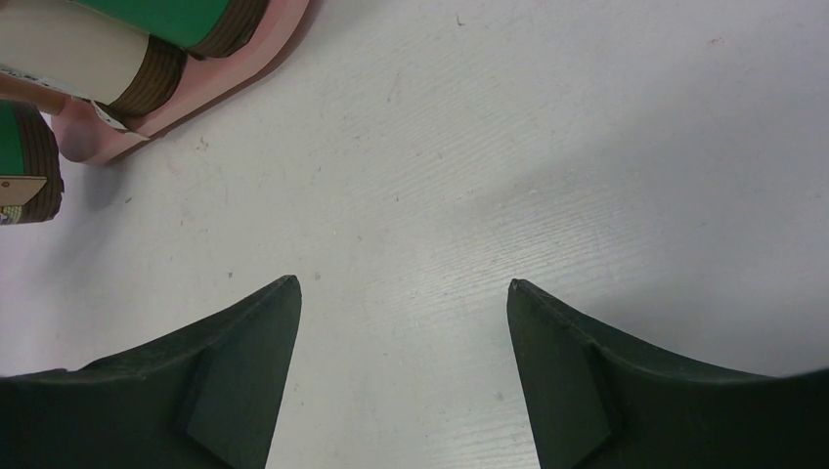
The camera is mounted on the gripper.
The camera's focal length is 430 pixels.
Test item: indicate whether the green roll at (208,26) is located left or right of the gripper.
Left
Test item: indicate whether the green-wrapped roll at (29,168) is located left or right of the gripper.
Left
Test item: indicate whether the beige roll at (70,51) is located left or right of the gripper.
Left
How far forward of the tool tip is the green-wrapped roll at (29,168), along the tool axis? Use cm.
20.0 centimetres
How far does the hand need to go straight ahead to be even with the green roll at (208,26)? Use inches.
9.0 inches
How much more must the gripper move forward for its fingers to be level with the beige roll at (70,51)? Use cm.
21.9 centimetres
